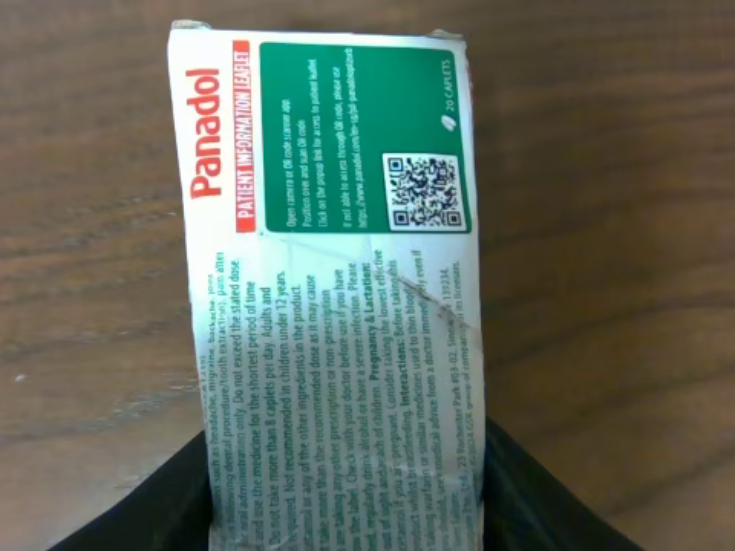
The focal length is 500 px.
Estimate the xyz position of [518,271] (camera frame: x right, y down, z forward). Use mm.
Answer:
(34, -1, 111)

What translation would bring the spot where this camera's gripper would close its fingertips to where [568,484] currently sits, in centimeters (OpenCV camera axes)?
(4.5, 0.9, 1.0)

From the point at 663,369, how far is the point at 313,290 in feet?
0.27

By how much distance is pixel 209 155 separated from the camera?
0.249 feet

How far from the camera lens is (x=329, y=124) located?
7.8 centimetres

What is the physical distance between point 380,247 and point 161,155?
0.222 feet

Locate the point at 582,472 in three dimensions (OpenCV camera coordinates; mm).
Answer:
(45, 41, 105)

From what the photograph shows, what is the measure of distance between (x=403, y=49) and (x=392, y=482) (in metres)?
0.07

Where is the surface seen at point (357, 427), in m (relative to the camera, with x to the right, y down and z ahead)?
(-0.002, 0.023, 0.075)

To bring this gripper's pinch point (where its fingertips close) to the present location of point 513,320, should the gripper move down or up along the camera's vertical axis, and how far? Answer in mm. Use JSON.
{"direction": "up", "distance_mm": 25}

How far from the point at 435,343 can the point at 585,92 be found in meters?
0.08

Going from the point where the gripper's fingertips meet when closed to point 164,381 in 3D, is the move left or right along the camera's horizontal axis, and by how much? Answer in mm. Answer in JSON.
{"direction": "left", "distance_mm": 42}

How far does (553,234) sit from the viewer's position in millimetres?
113

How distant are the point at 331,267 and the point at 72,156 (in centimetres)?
8.0

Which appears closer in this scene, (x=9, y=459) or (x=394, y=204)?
(x=394, y=204)

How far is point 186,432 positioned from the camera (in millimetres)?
106

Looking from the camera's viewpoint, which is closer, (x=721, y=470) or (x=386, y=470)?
(x=386, y=470)

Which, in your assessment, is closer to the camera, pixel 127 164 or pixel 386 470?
pixel 386 470

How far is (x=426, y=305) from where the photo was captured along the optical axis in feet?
0.26

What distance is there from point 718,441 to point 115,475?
12.9cm

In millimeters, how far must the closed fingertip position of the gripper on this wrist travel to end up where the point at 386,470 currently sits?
22

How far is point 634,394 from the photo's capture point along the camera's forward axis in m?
0.11

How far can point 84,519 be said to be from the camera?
0.10 metres

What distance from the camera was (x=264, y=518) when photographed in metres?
0.07

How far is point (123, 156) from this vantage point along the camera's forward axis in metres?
0.12
